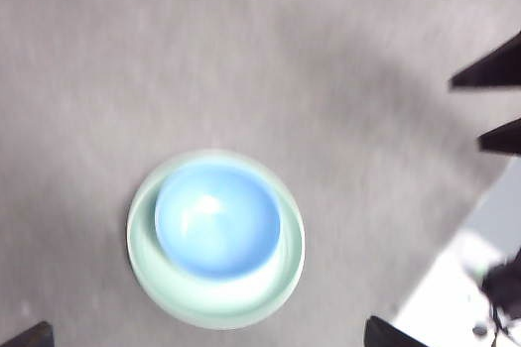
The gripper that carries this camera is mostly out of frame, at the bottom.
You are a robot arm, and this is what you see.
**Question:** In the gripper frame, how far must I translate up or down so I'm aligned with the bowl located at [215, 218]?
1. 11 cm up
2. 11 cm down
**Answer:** 2.

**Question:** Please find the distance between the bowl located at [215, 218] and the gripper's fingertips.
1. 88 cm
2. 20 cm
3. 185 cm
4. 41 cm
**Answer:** 4.

